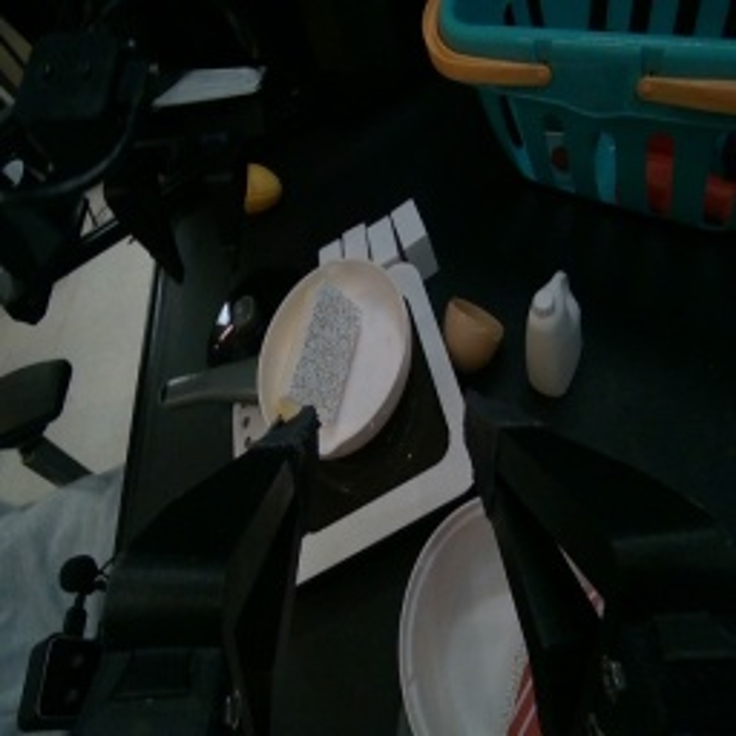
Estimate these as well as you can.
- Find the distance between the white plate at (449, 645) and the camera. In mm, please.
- 244 millimetres
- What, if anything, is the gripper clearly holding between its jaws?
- Nothing; the jaws are open
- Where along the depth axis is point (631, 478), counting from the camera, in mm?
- 88 millimetres
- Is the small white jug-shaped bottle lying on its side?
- No, it's upright
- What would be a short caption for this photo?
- Robot gripper over a pan and toy kitchen items
